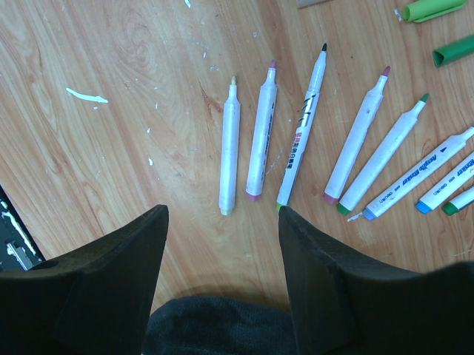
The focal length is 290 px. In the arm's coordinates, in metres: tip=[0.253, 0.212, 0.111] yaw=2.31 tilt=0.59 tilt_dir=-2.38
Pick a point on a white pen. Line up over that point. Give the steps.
White pen: pixel (231, 120)
Where the gripper would land: (227, 170)
Offset right in the image: about 0.002 m
Offset up in the image: about 0.040 m
Image right, in the arm's axes = (cos(yaw), sin(yaw)) = (cos(2.31), sin(2.31)) = (-0.674, 0.739)
Image up, in the arm's axes = (-sin(yaw), cos(yaw)) = (-0.739, -0.674)
Move = offset right * image right + offset up * image up = 0.002 * (-0.674, 0.739) + 0.040 * (-0.739, -0.674) = (-0.031, -0.025) m
Target = tip + move = (0.253, 0.212) + (-0.031, -0.025) = (0.222, 0.187) m
Length of the move = sqrt((-0.031)^2 + (-0.025)^2) = 0.040 m
Lined up to begin with (within 0.02 m)? 0.040 >= 0.02, so no
